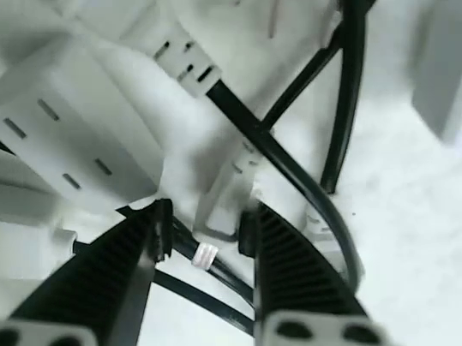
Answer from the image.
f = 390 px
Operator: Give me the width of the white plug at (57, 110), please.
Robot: ~32 mm
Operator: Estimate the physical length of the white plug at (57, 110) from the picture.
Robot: ~48 mm
